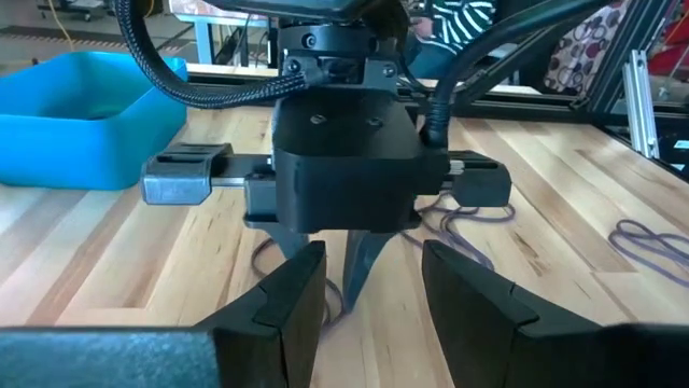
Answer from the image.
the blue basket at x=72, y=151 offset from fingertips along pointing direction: 163mm
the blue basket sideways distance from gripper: 221mm left
